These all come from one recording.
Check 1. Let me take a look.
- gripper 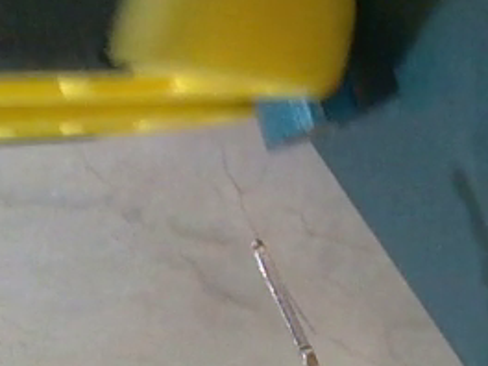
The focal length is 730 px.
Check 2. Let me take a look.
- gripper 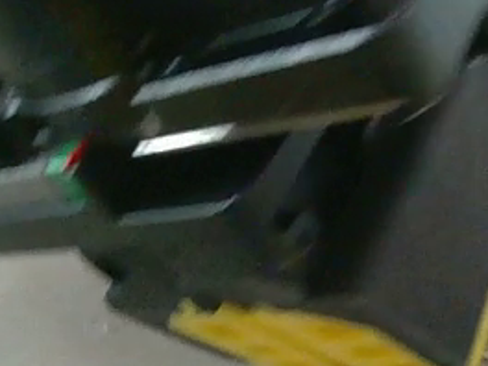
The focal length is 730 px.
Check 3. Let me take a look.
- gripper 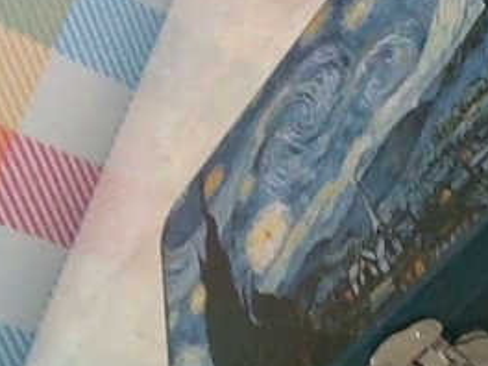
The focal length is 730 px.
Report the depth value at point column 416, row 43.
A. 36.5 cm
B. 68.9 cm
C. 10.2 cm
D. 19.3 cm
D.
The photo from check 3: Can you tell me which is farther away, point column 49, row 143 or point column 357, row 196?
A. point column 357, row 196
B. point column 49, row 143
B.
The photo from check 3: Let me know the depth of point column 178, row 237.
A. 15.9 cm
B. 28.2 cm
B.
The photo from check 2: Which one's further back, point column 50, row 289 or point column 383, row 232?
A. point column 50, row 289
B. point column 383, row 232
A.
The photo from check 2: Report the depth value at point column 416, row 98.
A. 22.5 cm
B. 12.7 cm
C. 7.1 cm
C.
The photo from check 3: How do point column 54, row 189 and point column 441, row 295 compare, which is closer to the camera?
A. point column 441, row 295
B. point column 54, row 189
A.
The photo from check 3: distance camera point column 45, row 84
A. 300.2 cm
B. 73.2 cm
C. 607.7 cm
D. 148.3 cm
B.
